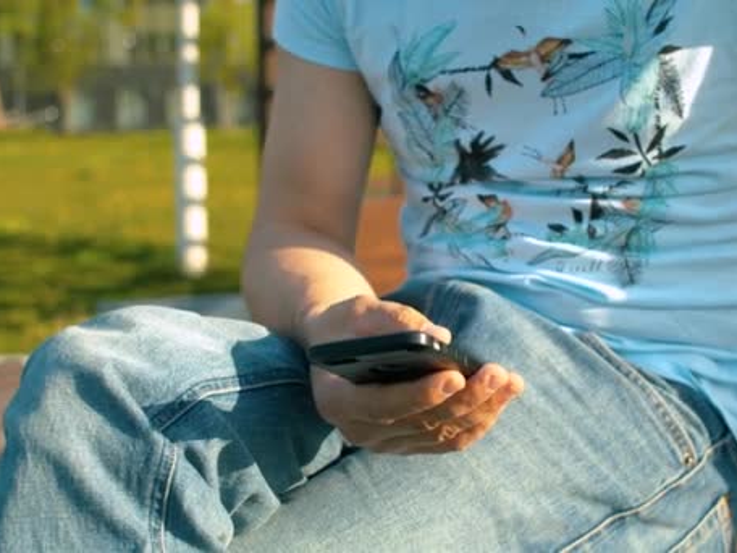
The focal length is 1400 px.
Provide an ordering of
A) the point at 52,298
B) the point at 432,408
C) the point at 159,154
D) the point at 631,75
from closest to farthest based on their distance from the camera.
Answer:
the point at 432,408
the point at 631,75
the point at 52,298
the point at 159,154

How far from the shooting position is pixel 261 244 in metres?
1.80

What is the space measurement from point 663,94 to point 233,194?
12.3 metres

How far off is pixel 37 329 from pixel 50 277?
1.94 m

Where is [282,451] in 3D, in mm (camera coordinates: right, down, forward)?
(-89, 180, 1437)

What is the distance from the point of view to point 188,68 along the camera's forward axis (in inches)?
347

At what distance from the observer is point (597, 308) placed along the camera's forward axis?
1574 millimetres

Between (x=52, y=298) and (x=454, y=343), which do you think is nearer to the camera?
(x=454, y=343)

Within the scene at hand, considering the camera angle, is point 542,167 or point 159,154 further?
point 159,154

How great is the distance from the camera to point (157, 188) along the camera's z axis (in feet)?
47.9

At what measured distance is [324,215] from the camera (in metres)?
1.81

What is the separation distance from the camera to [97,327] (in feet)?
4.59

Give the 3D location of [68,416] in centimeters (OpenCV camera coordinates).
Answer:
(-28, 13, 129)

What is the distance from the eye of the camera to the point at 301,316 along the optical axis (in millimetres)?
1585

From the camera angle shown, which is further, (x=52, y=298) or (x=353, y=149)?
(x=52, y=298)

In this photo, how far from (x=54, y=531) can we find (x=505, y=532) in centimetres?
46

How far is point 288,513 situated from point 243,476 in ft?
0.25

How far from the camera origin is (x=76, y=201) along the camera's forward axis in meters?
13.4

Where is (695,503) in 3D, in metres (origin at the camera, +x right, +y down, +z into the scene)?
(0.37, 0.25, 1.57)

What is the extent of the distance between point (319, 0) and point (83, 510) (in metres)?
0.79

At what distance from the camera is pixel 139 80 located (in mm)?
46040

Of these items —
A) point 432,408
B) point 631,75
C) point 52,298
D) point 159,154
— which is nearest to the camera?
point 432,408

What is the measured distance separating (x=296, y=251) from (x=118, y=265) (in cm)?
783
